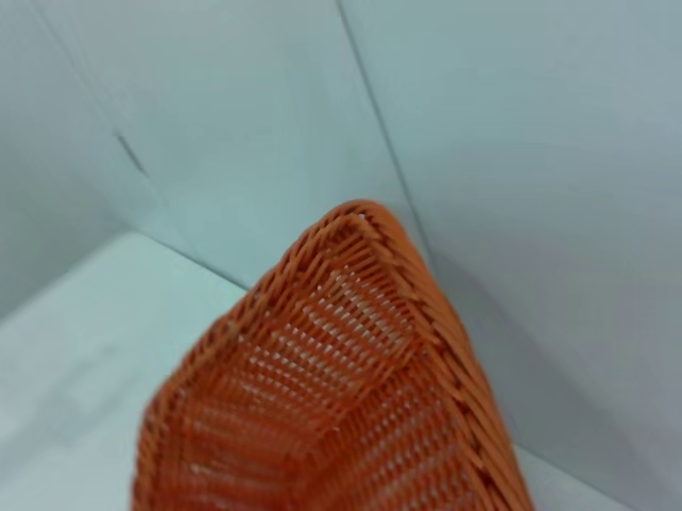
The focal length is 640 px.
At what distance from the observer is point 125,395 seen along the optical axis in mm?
601

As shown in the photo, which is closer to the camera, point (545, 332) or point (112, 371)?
point (545, 332)

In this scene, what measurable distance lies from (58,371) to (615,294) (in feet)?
1.95

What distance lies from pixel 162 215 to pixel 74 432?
0.24 m

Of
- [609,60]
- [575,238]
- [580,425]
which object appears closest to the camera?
[609,60]

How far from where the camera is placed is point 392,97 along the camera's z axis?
26.4cm

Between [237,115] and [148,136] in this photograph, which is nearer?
[237,115]

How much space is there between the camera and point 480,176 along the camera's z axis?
0.26m

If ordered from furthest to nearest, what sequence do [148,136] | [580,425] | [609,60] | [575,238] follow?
[148,136], [580,425], [575,238], [609,60]

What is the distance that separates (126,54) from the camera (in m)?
0.47

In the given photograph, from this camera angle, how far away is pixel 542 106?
209mm

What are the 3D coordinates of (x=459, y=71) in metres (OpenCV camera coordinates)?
(0.039, -0.064, 0.225)

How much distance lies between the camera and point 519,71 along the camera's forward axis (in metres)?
0.21

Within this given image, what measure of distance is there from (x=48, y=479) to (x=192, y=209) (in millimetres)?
264

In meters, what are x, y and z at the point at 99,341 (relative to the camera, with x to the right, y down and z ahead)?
(-0.263, 0.089, 0.687)

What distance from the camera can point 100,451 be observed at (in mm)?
555

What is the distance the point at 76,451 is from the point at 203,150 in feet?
0.96

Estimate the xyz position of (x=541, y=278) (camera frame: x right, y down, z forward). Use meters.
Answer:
(0.082, 0.009, 0.275)

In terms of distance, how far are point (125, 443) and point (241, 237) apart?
20.0cm

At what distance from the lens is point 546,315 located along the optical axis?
11.50 inches

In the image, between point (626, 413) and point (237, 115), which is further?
point (237, 115)

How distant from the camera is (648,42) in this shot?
16.8 cm
